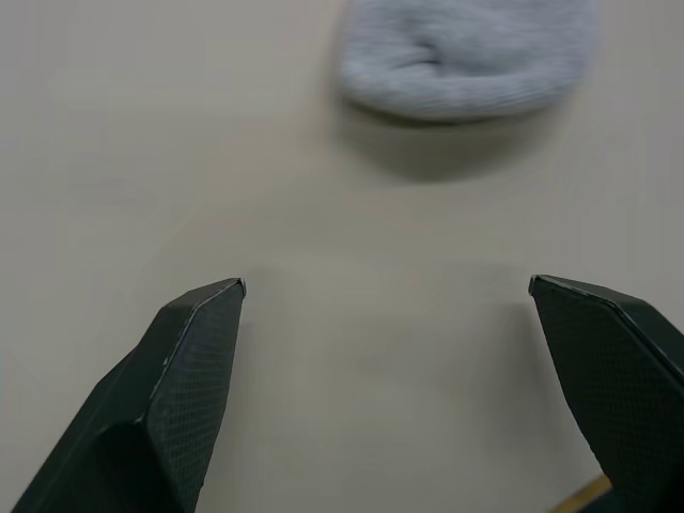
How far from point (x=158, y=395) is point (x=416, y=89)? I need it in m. 0.112 m
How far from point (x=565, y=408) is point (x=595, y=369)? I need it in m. 0.024 m
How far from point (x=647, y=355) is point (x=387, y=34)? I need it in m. 0.122 m
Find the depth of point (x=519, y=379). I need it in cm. 9.9 cm
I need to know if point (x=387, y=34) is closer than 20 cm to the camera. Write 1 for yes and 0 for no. 1
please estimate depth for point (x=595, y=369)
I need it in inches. 2.9 in
